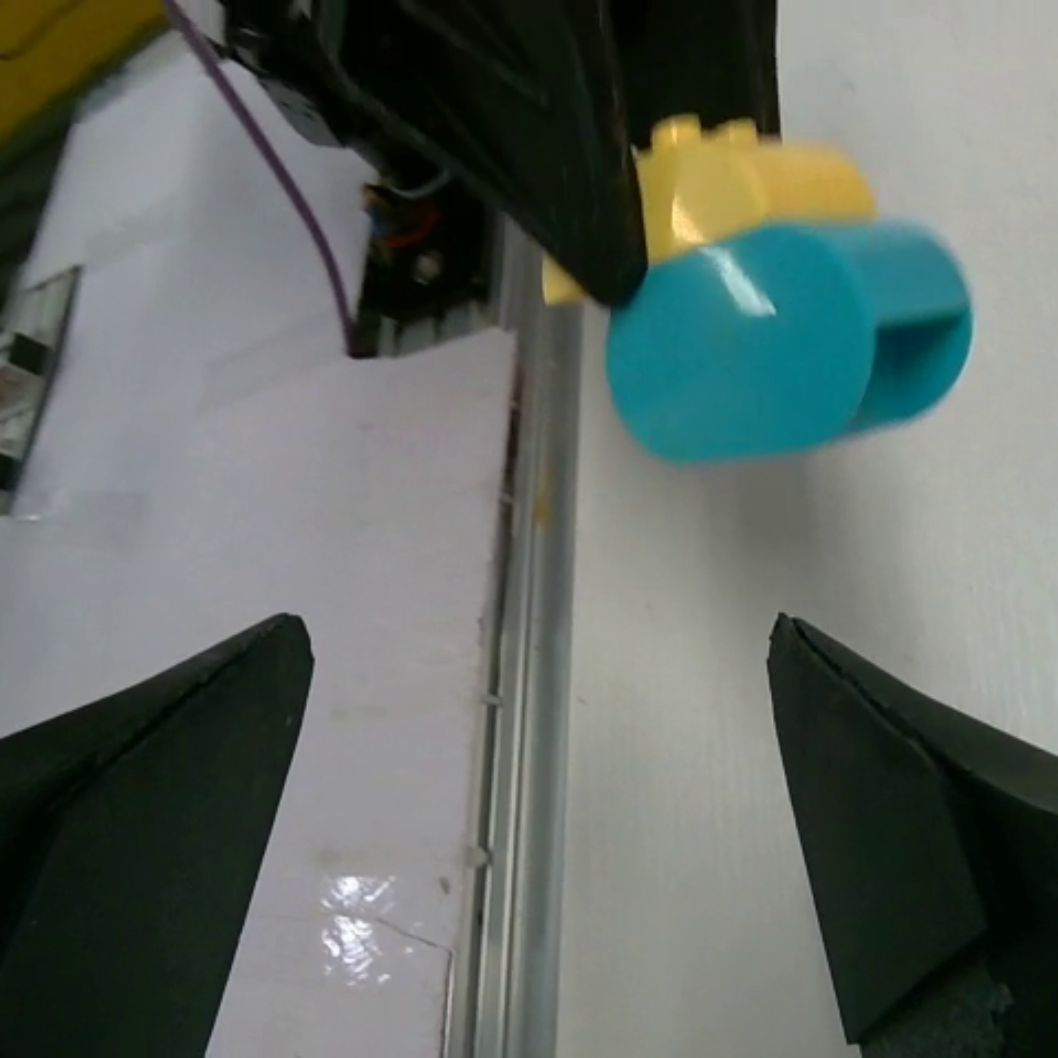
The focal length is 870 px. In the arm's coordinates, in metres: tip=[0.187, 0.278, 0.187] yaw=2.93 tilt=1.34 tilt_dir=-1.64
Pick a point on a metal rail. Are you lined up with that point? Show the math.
Metal rail: pixel (543, 728)
Where the gripper would land if it went straight down: (824, 773)
Gap right in the picture ≈ -0.115 m
Gap up in the picture ≈ 0.027 m
Picture right, in the arm's axes = (cos(yaw), sin(yaw)) = (cos(2.93), sin(2.93)) = (-0.978, 0.210)
Picture up, in the arm's axes = (-sin(yaw), cos(yaw)) = (-0.210, -0.978)
Move = gap right · picture right + gap up · picture up = -0.115 · (-0.978, 0.210) + 0.027 · (-0.210, -0.978) = (0.107, -0.051) m
New position = tip + move = (0.187, 0.278) + (0.107, -0.051) = (0.294, 0.227) m
Length of the move = √(0.107² + (-0.051)²) = 0.119 m
Lined up (within 0.02 m)? 0.119 ≥ 0.02, so no
